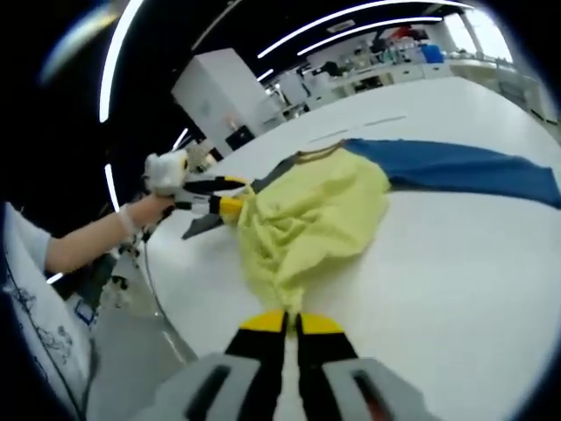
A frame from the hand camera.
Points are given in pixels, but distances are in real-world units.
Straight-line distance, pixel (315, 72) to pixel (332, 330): 574.7 centimetres.
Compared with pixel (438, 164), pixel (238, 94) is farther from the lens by 202.9 centimetres.
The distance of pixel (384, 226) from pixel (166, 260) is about 68.5 centimetres.
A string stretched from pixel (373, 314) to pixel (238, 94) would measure 302.3 centimetres.
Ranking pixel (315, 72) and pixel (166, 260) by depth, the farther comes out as pixel (315, 72).
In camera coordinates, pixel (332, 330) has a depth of 8.4 centimetres.
